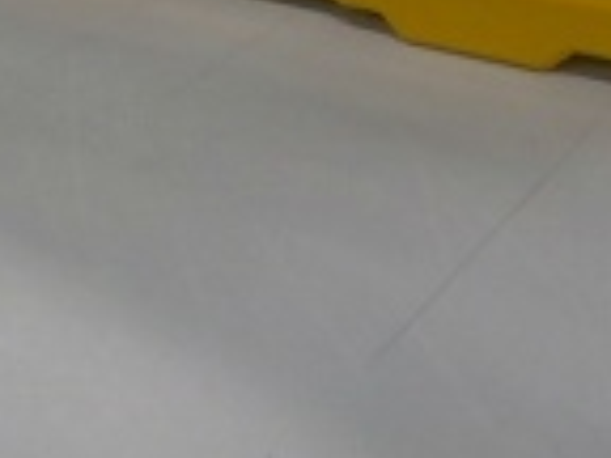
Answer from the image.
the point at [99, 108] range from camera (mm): 292
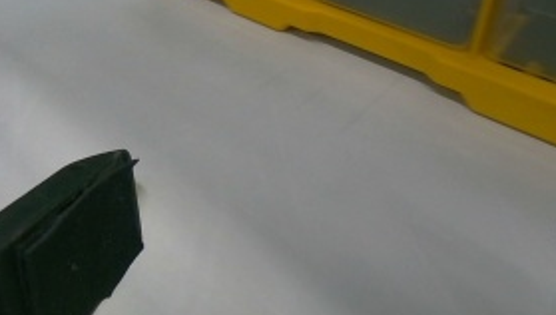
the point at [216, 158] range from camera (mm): 222
